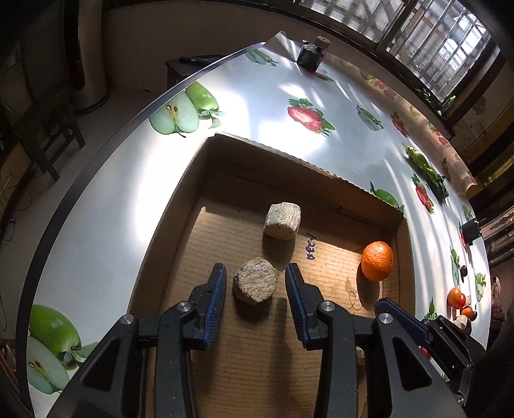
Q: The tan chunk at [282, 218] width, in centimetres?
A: 2.4 centimetres, roughly.
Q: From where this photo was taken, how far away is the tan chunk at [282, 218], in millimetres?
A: Roughly 133 millimetres from the viewpoint.
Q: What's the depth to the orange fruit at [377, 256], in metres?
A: It's 0.140 metres away.
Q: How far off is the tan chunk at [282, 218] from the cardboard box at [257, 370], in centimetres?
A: Straight line: 10.8 centimetres.
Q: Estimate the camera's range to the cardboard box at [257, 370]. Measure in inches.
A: Approximately 4.1 inches.
